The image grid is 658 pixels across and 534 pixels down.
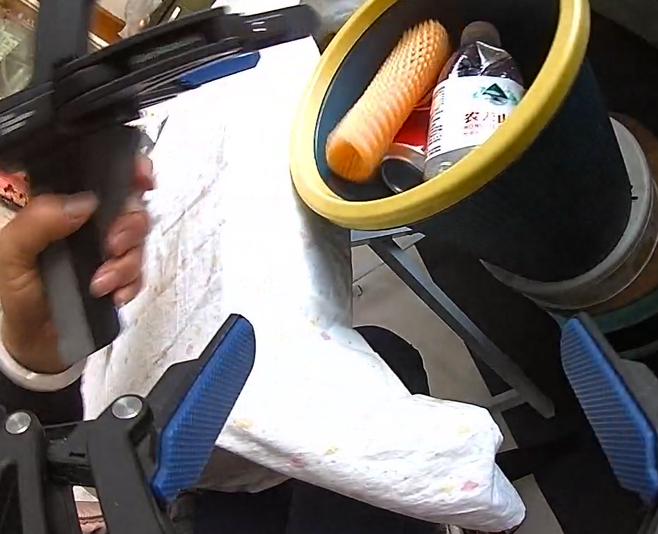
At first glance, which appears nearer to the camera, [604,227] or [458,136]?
[458,136]

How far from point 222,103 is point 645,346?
26.46 inches

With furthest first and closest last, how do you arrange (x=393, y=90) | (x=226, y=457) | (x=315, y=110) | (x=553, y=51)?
1. (x=315, y=110)
2. (x=393, y=90)
3. (x=226, y=457)
4. (x=553, y=51)

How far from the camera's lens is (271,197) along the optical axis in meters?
0.270

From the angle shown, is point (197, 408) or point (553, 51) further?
point (553, 51)

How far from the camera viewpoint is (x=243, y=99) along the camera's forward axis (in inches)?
12.11

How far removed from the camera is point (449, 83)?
0.259 m

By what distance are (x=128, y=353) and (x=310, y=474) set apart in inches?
8.48

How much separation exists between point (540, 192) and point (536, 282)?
0.190 meters

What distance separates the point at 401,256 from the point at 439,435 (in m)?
0.385

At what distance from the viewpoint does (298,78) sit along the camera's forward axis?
14.09 inches

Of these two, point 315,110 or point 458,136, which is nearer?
point 458,136

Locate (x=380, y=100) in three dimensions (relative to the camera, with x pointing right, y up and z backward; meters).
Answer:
(0.033, 0.112, -0.271)

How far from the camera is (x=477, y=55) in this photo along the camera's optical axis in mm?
263

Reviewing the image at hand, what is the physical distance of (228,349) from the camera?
107mm

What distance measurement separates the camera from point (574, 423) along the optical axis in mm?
635

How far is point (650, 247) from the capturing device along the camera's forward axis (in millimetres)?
350

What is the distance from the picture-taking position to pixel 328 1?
53.6cm

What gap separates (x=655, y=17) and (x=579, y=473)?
85.0cm

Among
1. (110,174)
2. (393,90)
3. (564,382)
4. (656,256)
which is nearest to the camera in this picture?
(110,174)

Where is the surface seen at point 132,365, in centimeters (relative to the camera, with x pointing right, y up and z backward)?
(-16.5, -8.5, -32.4)

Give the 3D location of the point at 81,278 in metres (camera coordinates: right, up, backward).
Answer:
(-0.125, -0.010, -0.188)

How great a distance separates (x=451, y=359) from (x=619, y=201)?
0.669 metres
